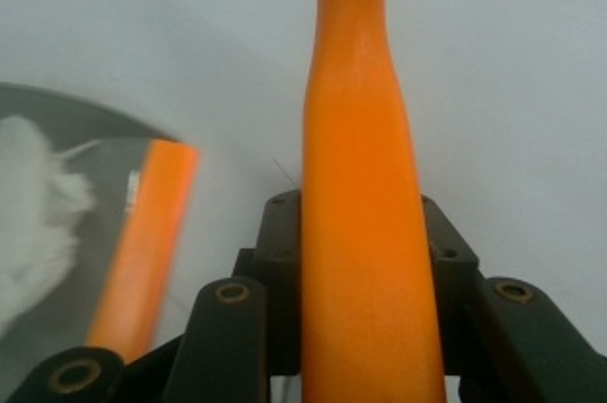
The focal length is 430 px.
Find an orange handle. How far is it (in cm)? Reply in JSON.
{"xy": [371, 362], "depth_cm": 6.7}
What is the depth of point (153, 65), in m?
0.181
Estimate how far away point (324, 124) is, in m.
0.089
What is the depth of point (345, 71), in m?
0.094
